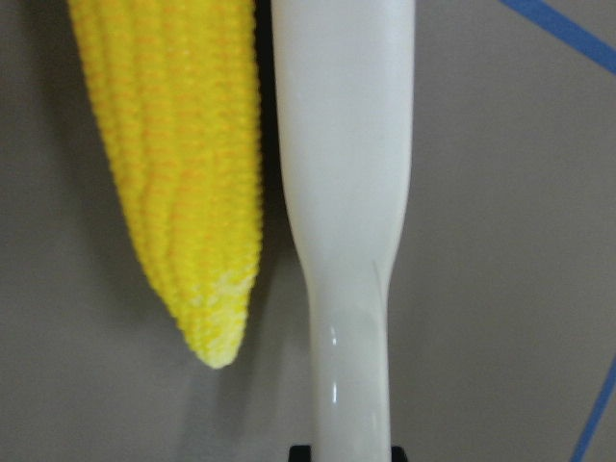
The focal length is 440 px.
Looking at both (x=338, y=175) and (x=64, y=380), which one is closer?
(x=338, y=175)

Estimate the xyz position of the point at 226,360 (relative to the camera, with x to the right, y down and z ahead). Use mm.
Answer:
(-29, 45, 154)

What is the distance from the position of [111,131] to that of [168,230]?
33 millimetres

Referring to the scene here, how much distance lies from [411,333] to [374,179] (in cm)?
11.6

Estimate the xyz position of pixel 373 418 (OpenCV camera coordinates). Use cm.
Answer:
(1.8, 5.2, 12.1)

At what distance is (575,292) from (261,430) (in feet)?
0.597

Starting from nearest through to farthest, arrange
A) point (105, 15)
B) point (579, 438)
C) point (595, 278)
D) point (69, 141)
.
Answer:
1. point (105, 15)
2. point (69, 141)
3. point (595, 278)
4. point (579, 438)

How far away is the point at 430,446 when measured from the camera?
23.2 cm

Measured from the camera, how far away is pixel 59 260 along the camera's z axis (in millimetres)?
155

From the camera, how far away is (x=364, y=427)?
0.120 meters

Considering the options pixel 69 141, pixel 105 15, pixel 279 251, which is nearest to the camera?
pixel 105 15

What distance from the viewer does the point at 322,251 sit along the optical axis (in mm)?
123

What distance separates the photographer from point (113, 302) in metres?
0.164

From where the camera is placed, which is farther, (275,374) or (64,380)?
(275,374)

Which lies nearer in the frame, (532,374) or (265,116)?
(265,116)

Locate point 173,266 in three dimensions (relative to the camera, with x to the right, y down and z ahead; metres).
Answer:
(-0.041, 0.011, 0.135)

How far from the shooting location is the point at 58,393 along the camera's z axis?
0.165 meters

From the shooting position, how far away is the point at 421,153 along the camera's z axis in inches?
7.57

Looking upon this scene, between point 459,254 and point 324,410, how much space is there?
0.118 meters

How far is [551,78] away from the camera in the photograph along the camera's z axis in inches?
8.13

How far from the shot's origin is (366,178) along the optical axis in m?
0.120

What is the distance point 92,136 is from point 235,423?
12.9cm

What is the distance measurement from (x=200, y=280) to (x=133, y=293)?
0.043m
